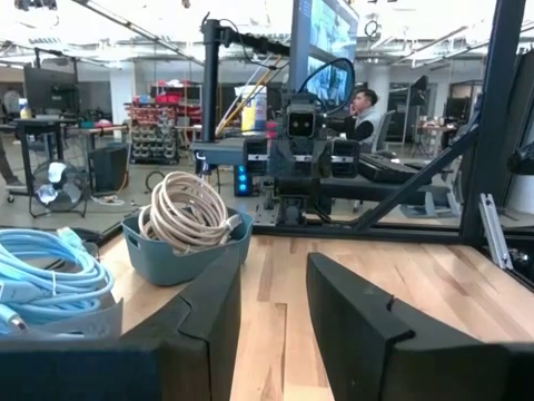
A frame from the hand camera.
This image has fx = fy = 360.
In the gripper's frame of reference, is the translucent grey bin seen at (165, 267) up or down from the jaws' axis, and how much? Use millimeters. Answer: down by 175 millimeters
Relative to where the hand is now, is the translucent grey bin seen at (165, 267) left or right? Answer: left
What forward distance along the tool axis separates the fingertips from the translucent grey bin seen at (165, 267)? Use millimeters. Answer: around 302 millimeters
